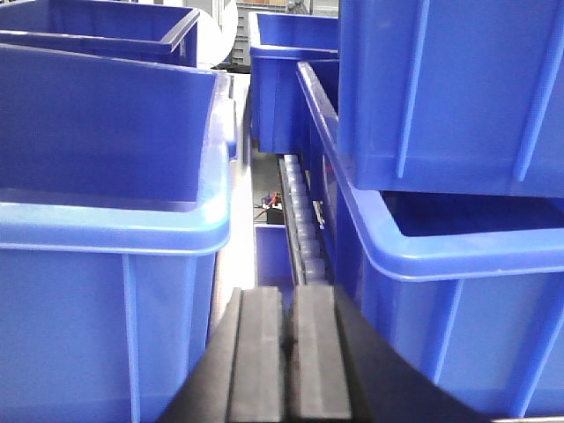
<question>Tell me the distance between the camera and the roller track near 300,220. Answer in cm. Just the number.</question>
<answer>55.7</answer>
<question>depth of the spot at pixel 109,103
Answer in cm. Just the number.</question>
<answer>48.8</answer>
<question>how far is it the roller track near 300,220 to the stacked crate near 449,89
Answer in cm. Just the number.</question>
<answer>33.3</answer>
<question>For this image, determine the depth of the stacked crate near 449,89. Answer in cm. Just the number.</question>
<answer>24.5</answer>
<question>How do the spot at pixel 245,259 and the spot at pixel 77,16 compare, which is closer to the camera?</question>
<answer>spot at pixel 245,259</answer>
